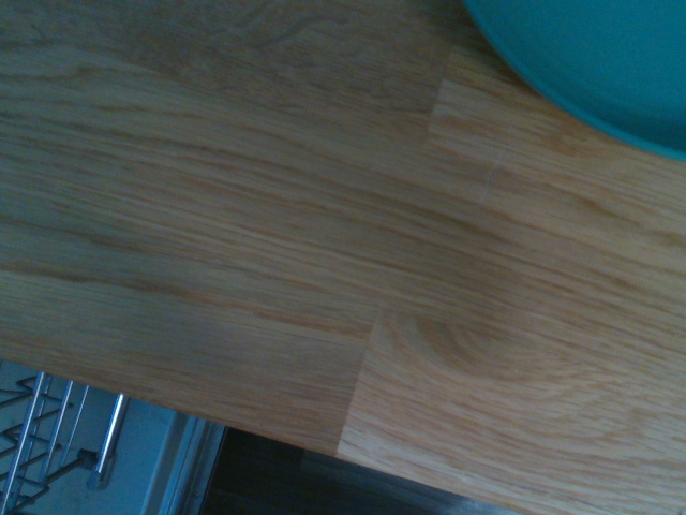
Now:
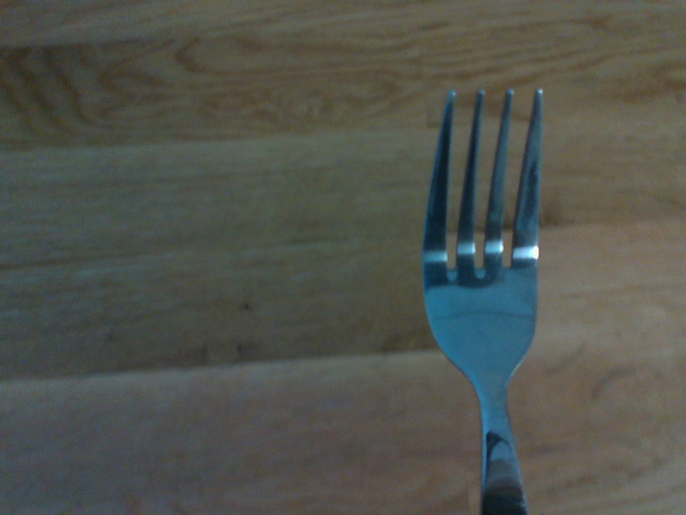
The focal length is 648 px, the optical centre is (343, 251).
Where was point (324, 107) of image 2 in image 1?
out of view
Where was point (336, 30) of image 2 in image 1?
out of view
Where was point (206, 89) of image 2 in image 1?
out of view
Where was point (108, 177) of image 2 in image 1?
out of view
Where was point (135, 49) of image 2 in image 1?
out of view
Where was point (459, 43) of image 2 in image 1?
out of view
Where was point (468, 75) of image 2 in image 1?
out of view
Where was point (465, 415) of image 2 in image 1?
out of view
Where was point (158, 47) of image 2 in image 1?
out of view
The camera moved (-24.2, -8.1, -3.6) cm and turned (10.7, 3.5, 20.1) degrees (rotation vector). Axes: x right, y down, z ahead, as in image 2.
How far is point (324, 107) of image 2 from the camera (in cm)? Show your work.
Match in image 1: out of view, so can't triangulate
Depth: about 27.5 cm
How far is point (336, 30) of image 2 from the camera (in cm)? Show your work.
Match in image 1: out of view, so can't triangulate
Depth: about 28.3 cm
